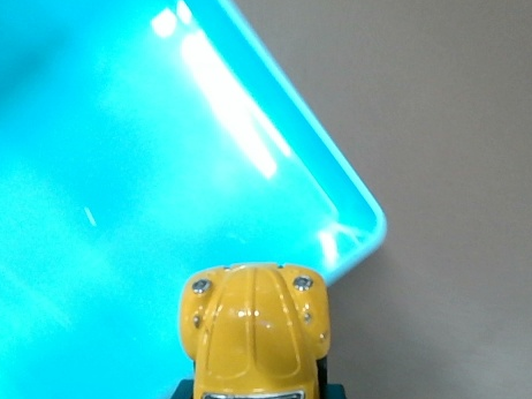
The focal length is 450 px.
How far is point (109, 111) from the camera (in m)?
0.317
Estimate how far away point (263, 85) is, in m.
0.277
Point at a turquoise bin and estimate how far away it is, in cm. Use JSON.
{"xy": [118, 144], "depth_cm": 32.1}
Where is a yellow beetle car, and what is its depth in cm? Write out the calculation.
Location: (253, 318)
Endpoints: (194, 394), (318, 394)
Size in the image = 318 - 194 = 124 px
Physical size ~ 3.6 cm
Depth = focal length * physical size / size in the image = 450 * 3.6 / 124 = 13.1 cm
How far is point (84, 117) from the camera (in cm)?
31.8
